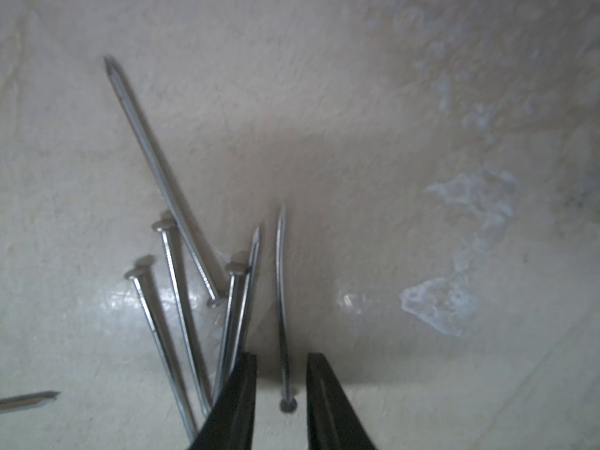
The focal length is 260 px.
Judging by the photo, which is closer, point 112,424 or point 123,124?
point 123,124

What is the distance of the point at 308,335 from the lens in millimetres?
100

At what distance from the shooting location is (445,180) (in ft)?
0.299

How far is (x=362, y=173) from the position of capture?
8.7 centimetres

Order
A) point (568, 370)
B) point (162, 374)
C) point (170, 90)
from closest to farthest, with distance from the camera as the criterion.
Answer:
point (170, 90) → point (162, 374) → point (568, 370)

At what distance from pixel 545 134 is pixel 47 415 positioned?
203 millimetres

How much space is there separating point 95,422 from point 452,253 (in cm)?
14.9

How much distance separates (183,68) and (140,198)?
0.039 m

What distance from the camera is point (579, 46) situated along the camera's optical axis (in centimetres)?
8.6

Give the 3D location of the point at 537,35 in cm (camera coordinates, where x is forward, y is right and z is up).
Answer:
(8.4, 7.1, 5.3)

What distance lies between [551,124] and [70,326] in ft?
0.576

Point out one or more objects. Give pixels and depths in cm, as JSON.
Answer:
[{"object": "single nail", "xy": [282, 314], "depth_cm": 9.5}]

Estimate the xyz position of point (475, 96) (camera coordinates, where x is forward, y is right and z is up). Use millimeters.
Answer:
(86, 55, 38)

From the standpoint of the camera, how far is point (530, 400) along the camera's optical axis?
0.119 m

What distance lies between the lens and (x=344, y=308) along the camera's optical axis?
9.8 centimetres

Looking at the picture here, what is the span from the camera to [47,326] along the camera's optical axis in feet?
0.285

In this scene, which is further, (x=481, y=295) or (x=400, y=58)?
(x=481, y=295)

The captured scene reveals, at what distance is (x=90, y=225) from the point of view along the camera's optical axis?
8.1cm
